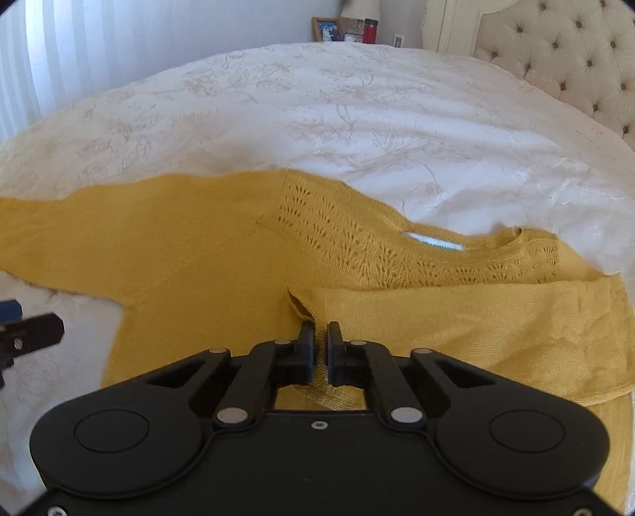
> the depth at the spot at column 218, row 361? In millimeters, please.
82 millimeters
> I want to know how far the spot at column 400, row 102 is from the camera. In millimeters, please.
400 millimeters
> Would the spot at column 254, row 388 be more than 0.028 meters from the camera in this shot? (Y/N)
Y
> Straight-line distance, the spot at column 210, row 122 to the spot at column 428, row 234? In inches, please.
11.1 inches
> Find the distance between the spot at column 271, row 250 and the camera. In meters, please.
0.203 meters
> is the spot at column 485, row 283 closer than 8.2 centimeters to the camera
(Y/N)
N
